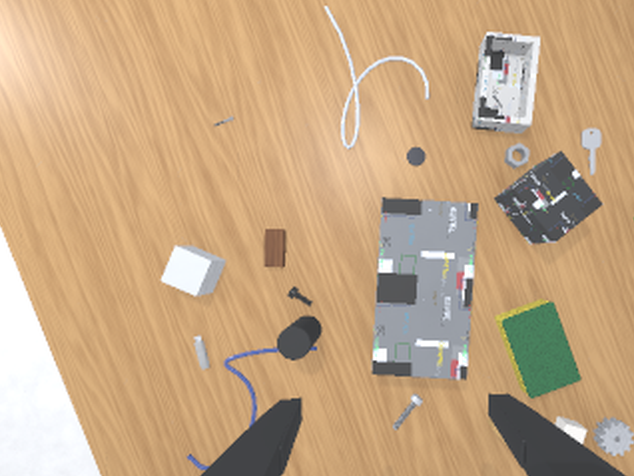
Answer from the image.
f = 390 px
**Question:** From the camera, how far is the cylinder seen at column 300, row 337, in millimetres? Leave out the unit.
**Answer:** 428

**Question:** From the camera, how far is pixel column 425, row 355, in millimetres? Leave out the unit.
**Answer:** 418

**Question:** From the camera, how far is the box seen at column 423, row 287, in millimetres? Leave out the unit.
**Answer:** 422

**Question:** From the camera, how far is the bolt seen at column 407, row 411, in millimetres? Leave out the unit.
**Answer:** 472

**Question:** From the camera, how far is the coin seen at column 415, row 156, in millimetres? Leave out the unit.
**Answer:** 494

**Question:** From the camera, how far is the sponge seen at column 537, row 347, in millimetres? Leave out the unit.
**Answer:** 426

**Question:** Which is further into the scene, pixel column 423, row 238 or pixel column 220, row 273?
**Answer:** pixel column 220, row 273

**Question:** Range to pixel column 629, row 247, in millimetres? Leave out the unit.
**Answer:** 444

